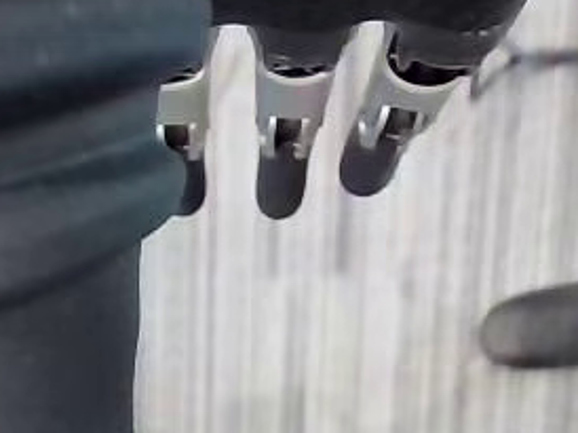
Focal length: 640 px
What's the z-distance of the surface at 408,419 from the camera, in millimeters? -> 583 millimeters.
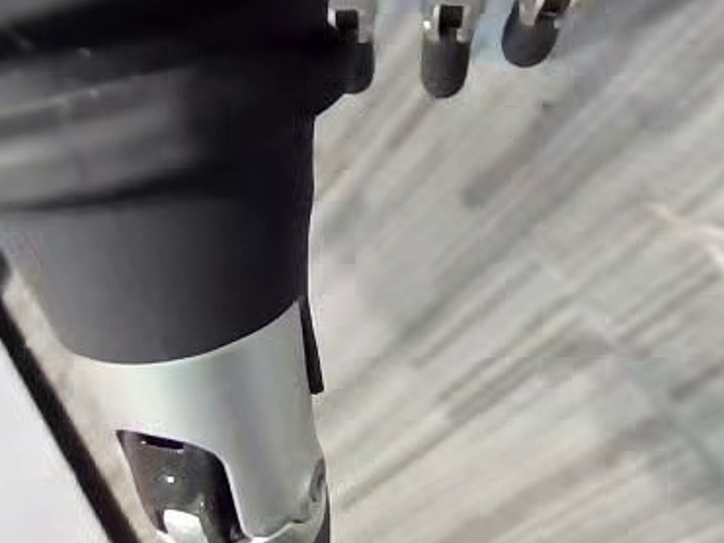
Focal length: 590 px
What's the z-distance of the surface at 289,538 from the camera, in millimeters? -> 73 millimeters.
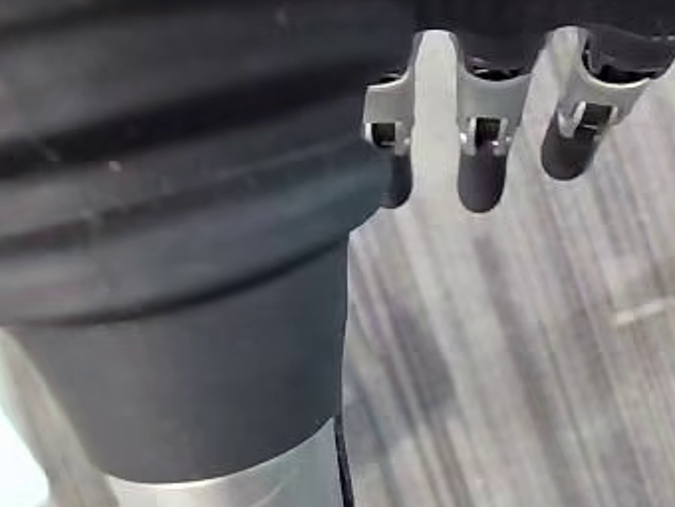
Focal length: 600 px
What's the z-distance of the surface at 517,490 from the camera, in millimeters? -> 601 millimeters.
